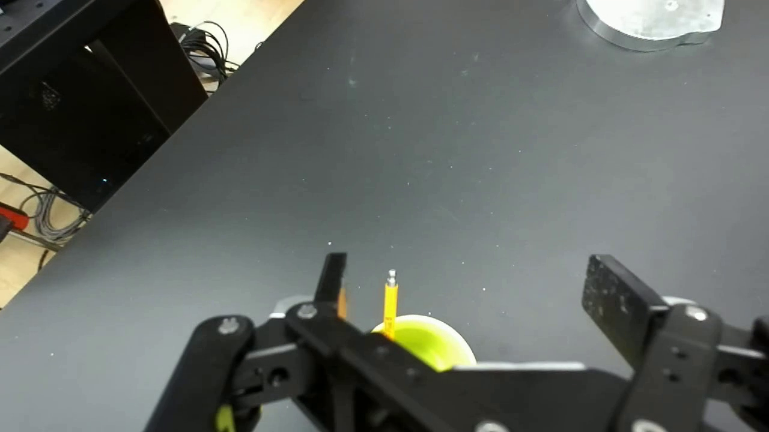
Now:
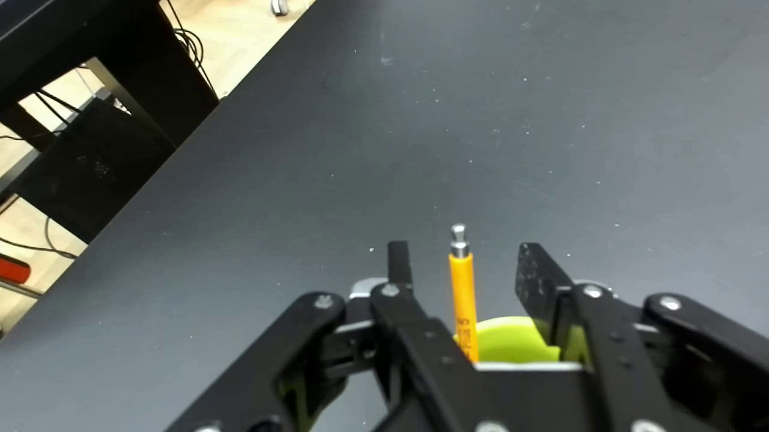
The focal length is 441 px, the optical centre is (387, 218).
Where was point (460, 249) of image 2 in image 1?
[392, 283]
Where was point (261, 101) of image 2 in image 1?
[245, 101]
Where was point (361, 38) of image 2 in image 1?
[334, 56]
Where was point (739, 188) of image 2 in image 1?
[576, 231]
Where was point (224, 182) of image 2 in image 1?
[214, 172]
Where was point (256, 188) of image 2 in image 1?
[240, 181]
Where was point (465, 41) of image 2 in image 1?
[417, 77]
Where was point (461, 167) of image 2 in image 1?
[400, 188]
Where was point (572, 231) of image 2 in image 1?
[468, 247]
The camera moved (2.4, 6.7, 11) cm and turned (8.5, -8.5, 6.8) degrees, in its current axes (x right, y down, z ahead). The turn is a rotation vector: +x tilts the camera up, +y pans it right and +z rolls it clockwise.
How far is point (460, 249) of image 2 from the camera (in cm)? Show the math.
In image 1: (392, 283)
Lens distortion: small
Without the rotation = (392, 283) rotated by (-8.5, 8.5, -6.8) degrees = (471, 348)
Shift in y = 348 - 249 = 99 px
Pixels from centre = 348 - 218 = 130 px
Depth = (focal length · move down - pixels from centre · move ahead) / shift = (441 · 6.7 - 130 · 11) / 99 = (2954.7 - 1430) / 99 = 1524.7 / 99 = 15.4 cm
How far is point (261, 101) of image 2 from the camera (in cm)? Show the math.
In image 1: (245, 101)
Lens distortion: small
Without the rotation = (245, 101) rotated by (-8.5, 8.5, -6.8) degrees = (309, 184)
Shift in y = 184 - 101 = 83 px
Pixels from centre = 184 - 218 = -34 px
Depth = (focal length · move down - pixels from centre · move ahead) / shift = (441 · 6.7 - (-34) · 11) / 83 = (2954.7 - (-374)) / 83 = 3328.7 / 83 = 40.1 cm
